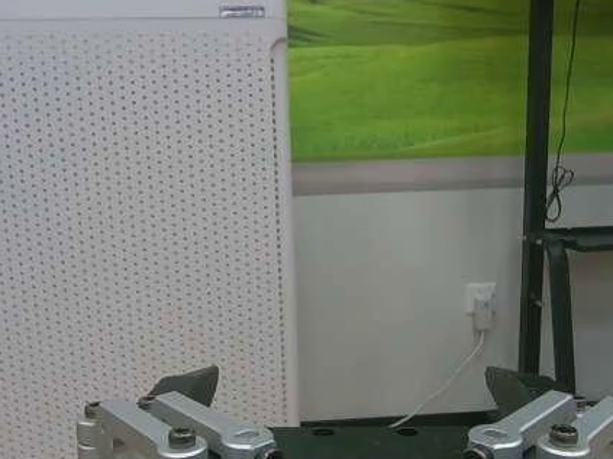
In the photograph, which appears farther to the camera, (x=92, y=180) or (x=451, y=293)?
(x=451, y=293)

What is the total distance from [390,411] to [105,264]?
0.965m

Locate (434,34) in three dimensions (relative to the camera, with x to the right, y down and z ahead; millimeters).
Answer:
(324, -496, 1445)

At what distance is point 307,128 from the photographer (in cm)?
146.6

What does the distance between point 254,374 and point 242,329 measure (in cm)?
8.5

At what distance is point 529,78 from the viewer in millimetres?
1355

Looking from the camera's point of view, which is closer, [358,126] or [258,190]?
[258,190]

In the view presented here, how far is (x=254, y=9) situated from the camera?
3.007ft

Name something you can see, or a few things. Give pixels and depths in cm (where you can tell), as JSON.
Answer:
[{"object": "plugged cable", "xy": [481, 306]}, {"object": "appliance", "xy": [112, 268], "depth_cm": 96.6}]

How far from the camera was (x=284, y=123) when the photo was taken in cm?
95.4

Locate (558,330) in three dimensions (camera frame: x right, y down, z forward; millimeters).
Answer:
(575, 231, 1271)

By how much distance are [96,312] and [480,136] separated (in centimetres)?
103.6

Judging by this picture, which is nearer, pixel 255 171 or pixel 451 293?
pixel 255 171

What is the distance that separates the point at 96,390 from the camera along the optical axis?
3.240 feet

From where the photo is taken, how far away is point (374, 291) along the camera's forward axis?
153.7cm

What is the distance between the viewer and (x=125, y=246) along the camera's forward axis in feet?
3.158

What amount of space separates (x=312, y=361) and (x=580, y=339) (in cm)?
76.4

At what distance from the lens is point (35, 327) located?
0.973 m
